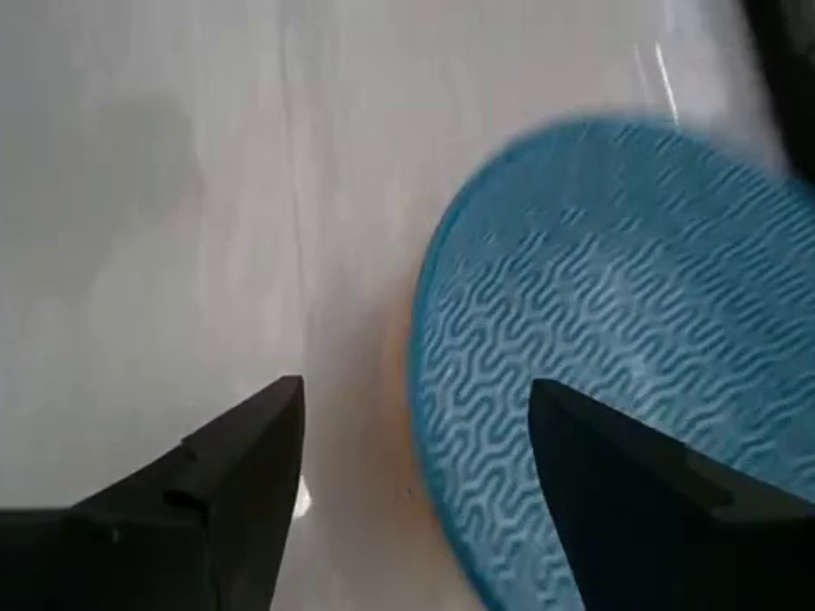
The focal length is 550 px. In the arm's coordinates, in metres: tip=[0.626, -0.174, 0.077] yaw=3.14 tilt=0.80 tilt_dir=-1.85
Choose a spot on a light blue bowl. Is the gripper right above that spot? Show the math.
Light blue bowl: pixel (646, 274)
Where the gripper would land: (334, 449)
Error right in the picture ~ 0.092 m
Error up in the picture ~ 0.053 m
Picture right, in the arm's axes = (cos(yaw), sin(yaw)) = (cos(3.14), sin(3.14)) = (-1.000, 0.002)
Picture up, in the arm's axes = (-sin(yaw), cos(yaw)) = (-0.002, -1.000)
Move = error right * picture right + error up * picture up = 0.092 * (-1.000, 0.002) + 0.053 * (-0.002, -1.000) = (-0.092, -0.053) m
Target = tip + move = (0.626, -0.174) + (-0.092, -0.053) = (0.534, -0.227) m
Length of the move = sqrt((-0.092)**2 + (-0.053)**2) = 0.106 m
Lined up (within 0.02 m)? 0.106 >= 0.02, so no
